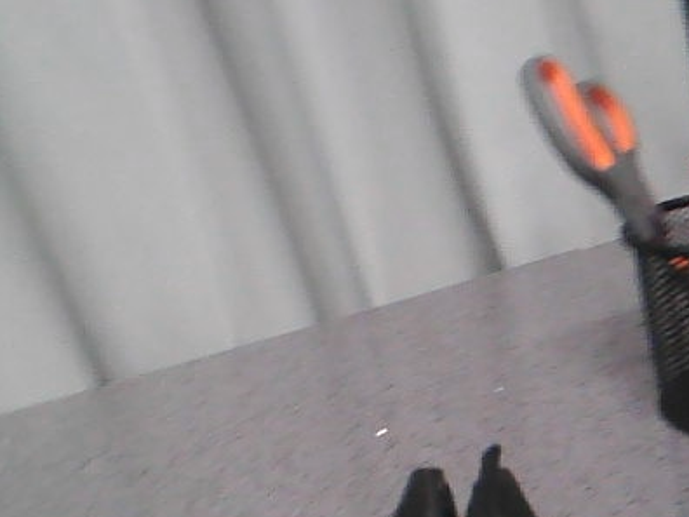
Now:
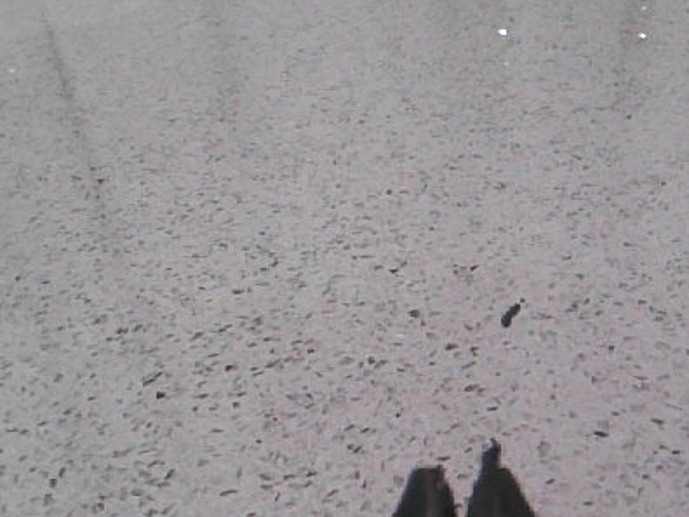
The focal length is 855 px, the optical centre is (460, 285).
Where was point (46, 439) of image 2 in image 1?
out of view
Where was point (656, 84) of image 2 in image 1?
hidden
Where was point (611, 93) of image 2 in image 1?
hidden
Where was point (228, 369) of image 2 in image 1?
out of view
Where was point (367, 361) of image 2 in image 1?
out of view
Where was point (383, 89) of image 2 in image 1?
out of view
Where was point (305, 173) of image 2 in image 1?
out of view
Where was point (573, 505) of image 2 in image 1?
out of view
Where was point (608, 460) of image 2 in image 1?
out of view
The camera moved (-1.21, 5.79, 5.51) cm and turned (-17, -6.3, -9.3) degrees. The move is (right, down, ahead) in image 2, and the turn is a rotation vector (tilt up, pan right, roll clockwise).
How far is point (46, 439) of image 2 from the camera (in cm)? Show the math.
In image 1: out of view, so can't triangulate
Estimated depth ~ 20.2 cm
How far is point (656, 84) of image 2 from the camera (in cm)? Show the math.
In image 1: hidden, so can't triangulate
Estimated depth ~ 33.9 cm
